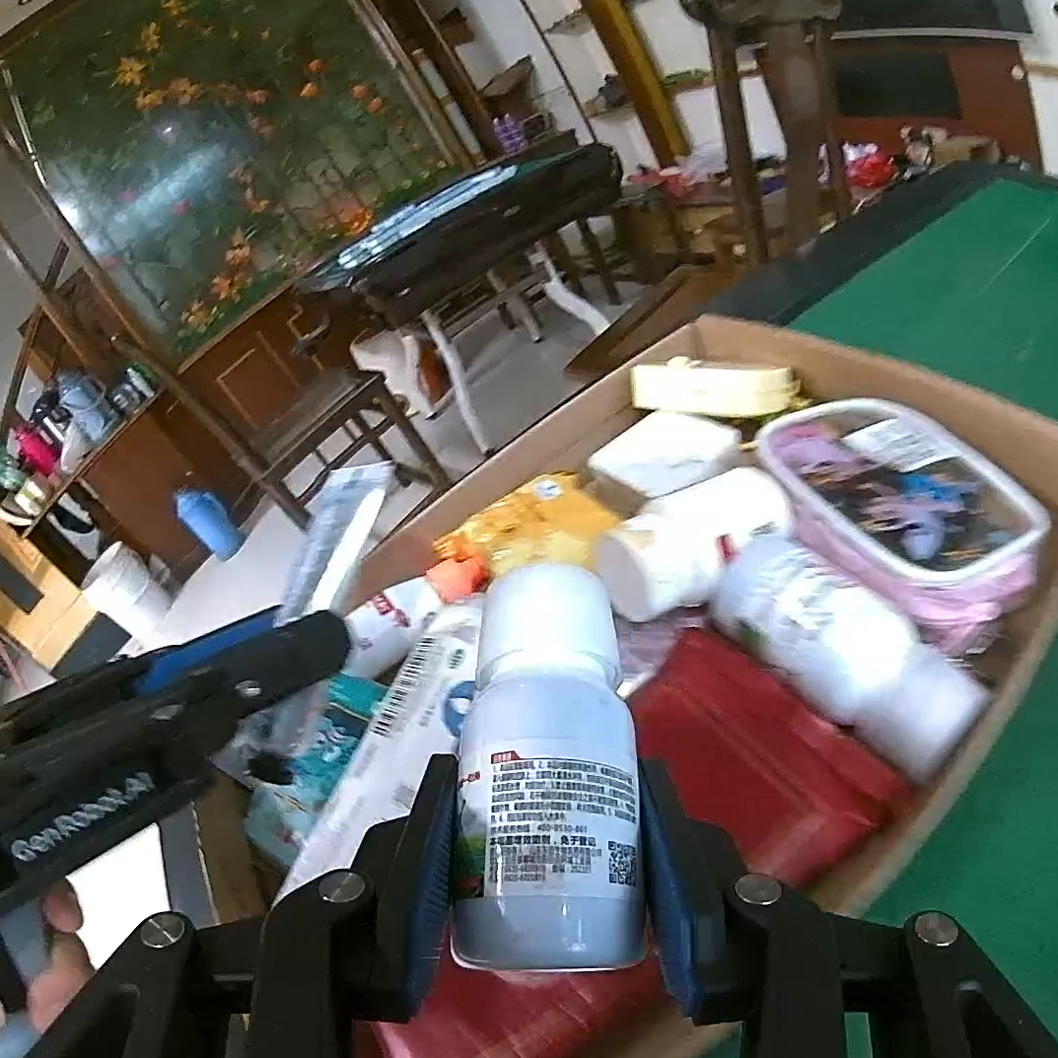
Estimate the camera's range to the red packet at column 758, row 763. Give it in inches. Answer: 5.4
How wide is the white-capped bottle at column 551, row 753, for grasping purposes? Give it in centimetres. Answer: 3.2
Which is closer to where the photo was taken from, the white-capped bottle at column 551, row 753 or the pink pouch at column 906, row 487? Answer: white-capped bottle
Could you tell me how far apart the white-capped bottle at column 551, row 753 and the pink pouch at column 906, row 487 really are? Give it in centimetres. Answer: 13.3
